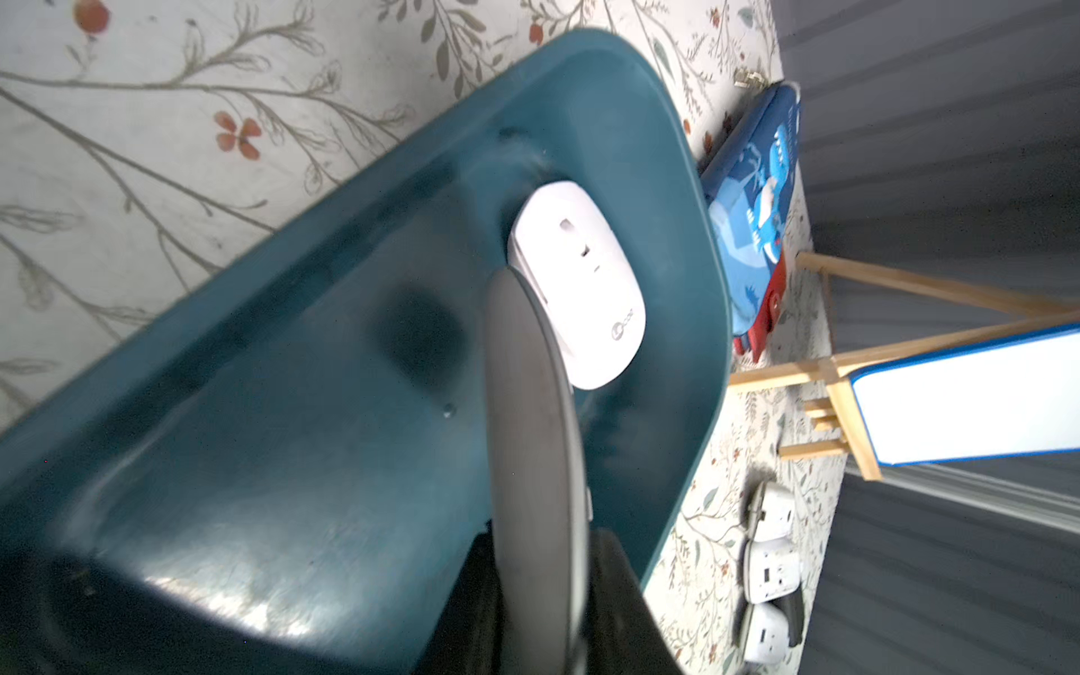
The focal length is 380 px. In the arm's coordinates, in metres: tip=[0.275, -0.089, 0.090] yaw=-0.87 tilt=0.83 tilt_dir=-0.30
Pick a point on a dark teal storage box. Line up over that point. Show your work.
Dark teal storage box: at (291, 439)
Spot straight below the gripper: (414, 466)
Offset right in the picture ~ -0.041 m
Offset up in the picture ~ 0.019 m
Picture right, in the arm's axes = (cos(yaw), sin(yaw)) = (cos(-0.87), sin(-0.87)) = (0.645, -0.764)
Picture up, in the arm's axes = (-sin(yaw), cos(yaw)) = (0.764, 0.645)
Move = offset right * picture right + offset up * picture up = -0.041 * (0.645, -0.764) + 0.019 * (0.764, 0.645) = (-0.012, 0.044) m
Target = tip + move = (0.275, -0.089) + (-0.012, 0.044) = (0.263, -0.045) m
Length of the move = sqrt((-0.012)**2 + 0.044**2) = 0.046 m
Lined up already (within 0.02 m)? 0.046 >= 0.02, so no
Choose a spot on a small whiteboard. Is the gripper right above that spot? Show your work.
Small whiteboard: at (964, 404)
Spot straight below the gripper: (414, 466)
Offset right in the picture ~ 0.390 m
Offset up in the picture ~ -0.012 m (measured parallel to the ground, though from here the point appears above the landing spot)
Picture right, in the arm's axes = (cos(yaw), sin(yaw)) = (cos(-0.87), sin(-0.87)) = (0.645, -0.764)
Picture up, in the arm's axes = (-sin(yaw), cos(yaw)) = (0.764, 0.645)
Move = offset right * picture right + offset up * picture up = 0.390 * (0.645, -0.764) + (-0.012) * (0.764, 0.645) = (0.242, -0.306) m
Target = tip + move = (0.275, -0.089) + (0.242, -0.306) = (0.517, -0.395) m
Length of the move = sqrt(0.242**2 + (-0.306)**2) = 0.390 m
Lined up (within 0.02 m)? 0.390 >= 0.02, so no
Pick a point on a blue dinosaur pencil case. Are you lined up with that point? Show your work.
Blue dinosaur pencil case: at (753, 192)
Spot straight below the gripper: (414, 466)
Offset right in the picture ~ 0.237 m
Offset up in the picture ~ 0.137 m
Picture right, in the arm's axes = (cos(yaw), sin(yaw)) = (cos(-0.87), sin(-0.87)) = (0.645, -0.764)
Picture up, in the arm's axes = (-sin(yaw), cos(yaw)) = (0.764, 0.645)
Move = offset right * picture right + offset up * picture up = 0.237 * (0.645, -0.764) + 0.137 * (0.764, 0.645) = (0.258, -0.093) m
Target = tip + move = (0.275, -0.089) + (0.258, -0.093) = (0.533, -0.182) m
Length of the move = sqrt(0.258**2 + (-0.093)**2) = 0.274 m
Lined up (within 0.02 m)? 0.274 >= 0.02, so no
